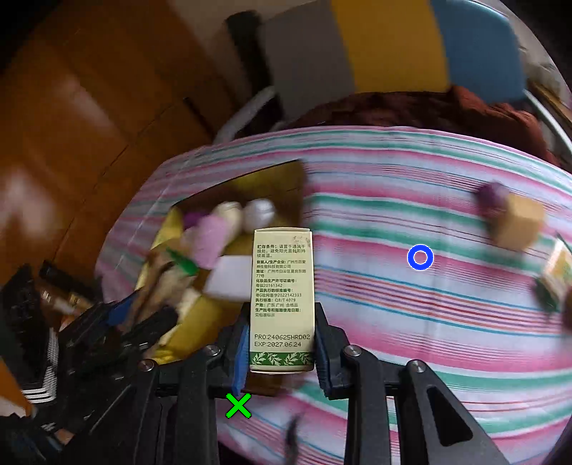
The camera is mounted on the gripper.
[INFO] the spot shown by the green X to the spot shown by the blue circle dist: 0.247 m.
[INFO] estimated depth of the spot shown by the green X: 0.188 m.
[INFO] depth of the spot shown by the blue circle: 0.196 m.
